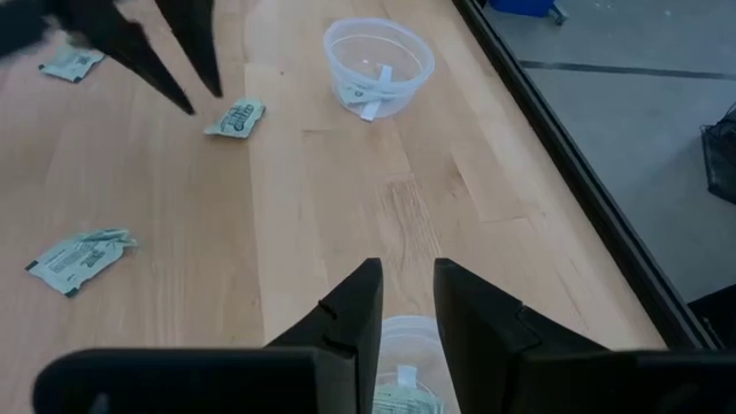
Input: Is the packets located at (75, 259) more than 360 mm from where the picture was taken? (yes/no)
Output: no
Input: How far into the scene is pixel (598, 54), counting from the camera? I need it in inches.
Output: 88.5 in
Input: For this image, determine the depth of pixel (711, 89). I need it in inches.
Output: 91.6 in
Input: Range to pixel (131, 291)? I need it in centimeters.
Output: 23.2 cm
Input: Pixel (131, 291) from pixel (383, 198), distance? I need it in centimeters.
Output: 19.3 cm
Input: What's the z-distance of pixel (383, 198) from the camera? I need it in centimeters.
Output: 31.8 cm
